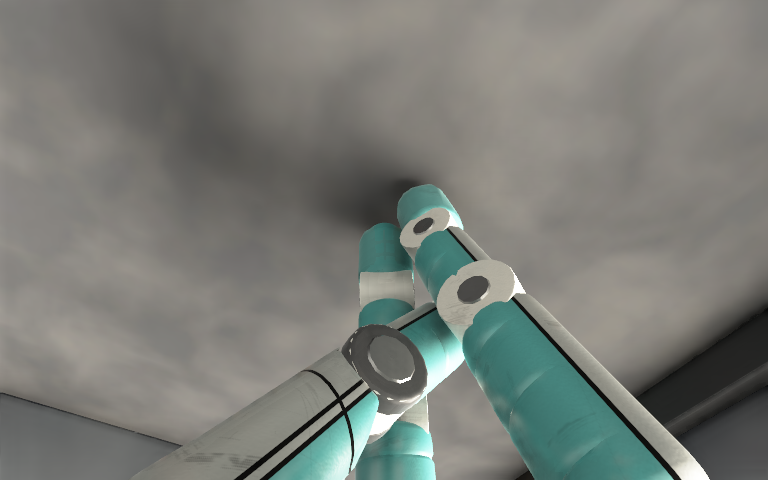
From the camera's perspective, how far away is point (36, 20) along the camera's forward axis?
122 mm

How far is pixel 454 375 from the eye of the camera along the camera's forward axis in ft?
0.668

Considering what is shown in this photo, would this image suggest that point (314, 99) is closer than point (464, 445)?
Yes

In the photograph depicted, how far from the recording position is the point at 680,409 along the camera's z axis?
0.184m

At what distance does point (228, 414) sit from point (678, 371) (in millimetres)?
229

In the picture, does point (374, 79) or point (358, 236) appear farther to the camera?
point (358, 236)

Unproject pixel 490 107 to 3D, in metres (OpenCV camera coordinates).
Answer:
(0.033, -0.042, 0.130)

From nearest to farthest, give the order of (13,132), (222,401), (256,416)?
1. (256,416)
2. (13,132)
3. (222,401)

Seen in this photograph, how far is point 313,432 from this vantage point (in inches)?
2.45

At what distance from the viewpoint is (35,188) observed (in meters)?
0.154

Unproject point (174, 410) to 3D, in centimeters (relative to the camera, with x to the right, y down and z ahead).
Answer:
(-11.7, 9.5, 23.1)

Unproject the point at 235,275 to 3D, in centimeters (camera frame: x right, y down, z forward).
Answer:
(-6.2, 1.5, 17.4)

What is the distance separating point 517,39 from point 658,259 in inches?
4.02

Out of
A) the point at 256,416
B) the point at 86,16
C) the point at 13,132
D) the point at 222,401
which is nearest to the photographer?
the point at 256,416

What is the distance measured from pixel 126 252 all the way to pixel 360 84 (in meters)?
0.119

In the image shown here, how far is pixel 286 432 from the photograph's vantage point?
60 mm

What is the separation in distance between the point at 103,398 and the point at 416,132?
0.737 feet

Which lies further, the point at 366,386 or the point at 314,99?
the point at 314,99

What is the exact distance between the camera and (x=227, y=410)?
0.229m

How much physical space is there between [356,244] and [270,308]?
5.3 centimetres

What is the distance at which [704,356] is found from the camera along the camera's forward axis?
0.604ft

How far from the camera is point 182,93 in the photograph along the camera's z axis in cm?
13.2

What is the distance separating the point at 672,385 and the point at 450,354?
15.8 cm
